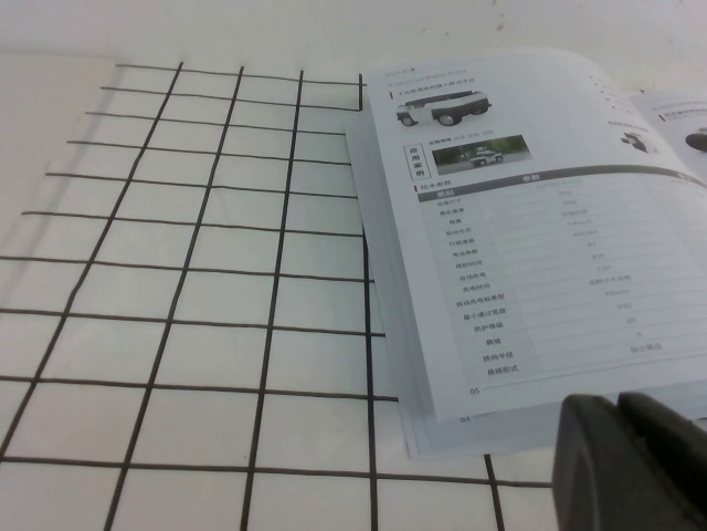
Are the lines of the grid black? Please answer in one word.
Yes
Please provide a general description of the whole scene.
A white surface marked with a grid of black lines fills much of the view. Printed sheets with pictures of vehicles and a table of text lie on the right side. A dark object, possibly part of a gripper, is visible at the lower right corner.
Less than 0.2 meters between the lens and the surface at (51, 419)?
no
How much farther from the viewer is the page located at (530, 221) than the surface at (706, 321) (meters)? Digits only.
0.047
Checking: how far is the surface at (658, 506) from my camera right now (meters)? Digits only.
0.078
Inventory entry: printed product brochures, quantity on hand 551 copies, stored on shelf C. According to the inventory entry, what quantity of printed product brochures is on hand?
551 copies
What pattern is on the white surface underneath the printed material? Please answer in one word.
Grid
